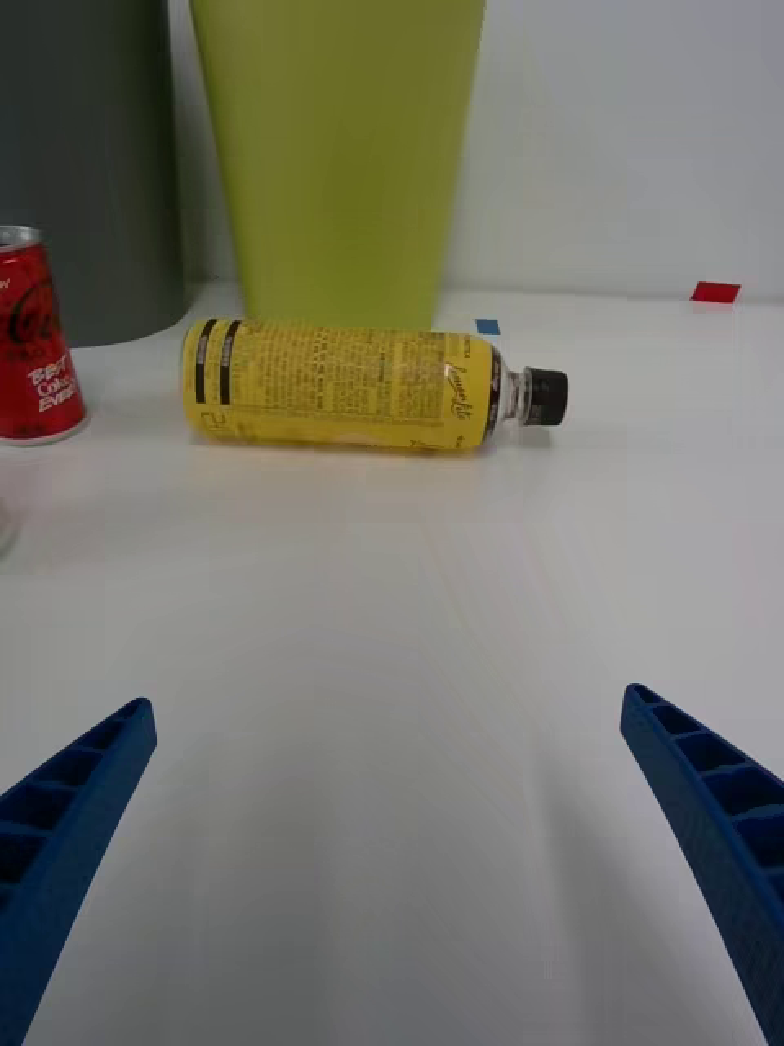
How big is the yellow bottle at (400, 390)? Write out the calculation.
Real size ≈ 20.4 cm
Opposite edges: (183, 377), (568, 401)
Apparent size = √((568 − 183)² + (401 − 377)²) = 386 px
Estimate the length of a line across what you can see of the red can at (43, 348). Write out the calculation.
Real size ≈ 10.2 cm
Opposite edges: (43, 244), (43, 440)
Apparent size = 440 − 244 = 196 px
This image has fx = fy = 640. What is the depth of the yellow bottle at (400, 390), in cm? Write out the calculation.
Depth = focal length × real size ÷ apparent size = 640 × 20.4 ÷ 386 = 33.8 cm
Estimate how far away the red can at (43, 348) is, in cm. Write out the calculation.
Depth = focal length × real size ÷ apparent size = 640 × 10.2 ÷ 196 = 33.3 cm
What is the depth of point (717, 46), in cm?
51.2
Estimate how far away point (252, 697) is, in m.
0.22
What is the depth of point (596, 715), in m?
0.22
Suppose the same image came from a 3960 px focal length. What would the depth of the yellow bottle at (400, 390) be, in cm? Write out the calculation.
Depth = focal length × real size ÷ apparent size = 3960 × 20.4 ÷ 386 = 209.3 cm
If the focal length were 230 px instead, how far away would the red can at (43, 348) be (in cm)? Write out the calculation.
Depth = focal length × real size ÷ apparent size = 230 × 10.2 ÷ 196 = 12.0 cm
